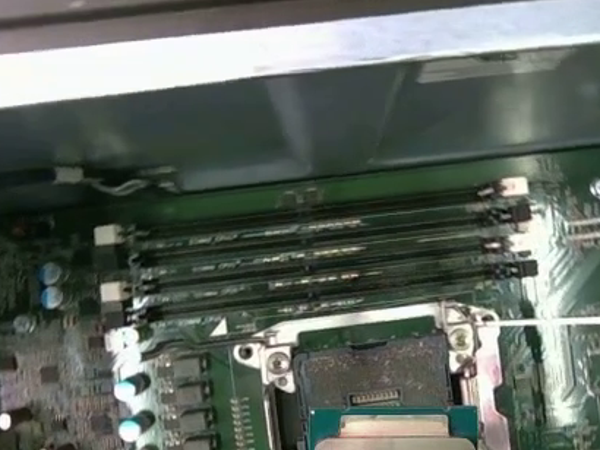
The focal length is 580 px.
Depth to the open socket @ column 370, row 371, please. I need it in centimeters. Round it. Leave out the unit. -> 22
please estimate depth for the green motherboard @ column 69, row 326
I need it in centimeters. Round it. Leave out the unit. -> 23
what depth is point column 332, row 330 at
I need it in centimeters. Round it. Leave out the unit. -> 22
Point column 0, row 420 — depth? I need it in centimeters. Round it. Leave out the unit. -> 22
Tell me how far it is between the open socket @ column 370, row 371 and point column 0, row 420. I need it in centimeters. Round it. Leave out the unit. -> 14
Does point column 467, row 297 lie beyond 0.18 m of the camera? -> Yes
